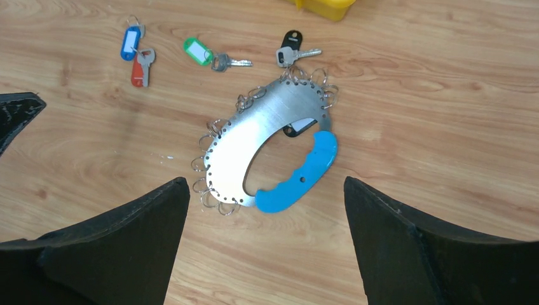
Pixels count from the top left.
Query: In which direction and by how much should the end effector translate sideways to align with the green-tagged key located at (195,49)? Measure in centimetres.
Result: Left by 8.7 cm
Query: please estimate depth for the green-tagged key located at (195,49)
Measure in centimetres.
Result: 34.9 cm
Query: Suppose you drive the end effector forward by 50 cm. Would you still come up short of the blue-tagged key located at (133,35)?
Result: No
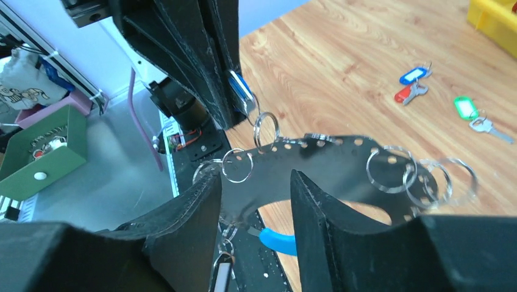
Query: In which direction and by how much should the end effector translate sideways to align with the red-tagged key located at (403,94)? Measure in centimetres.
Result: Right by 25.5 cm
Query: please estimate depth for the green-tagged key located at (467,111)
Measure in centimetres.
Result: 38.5 cm
Query: Suppose you drive the end effector forward by 40 cm. Would you still come up short of the red-tagged key located at (403,94)?
Result: No
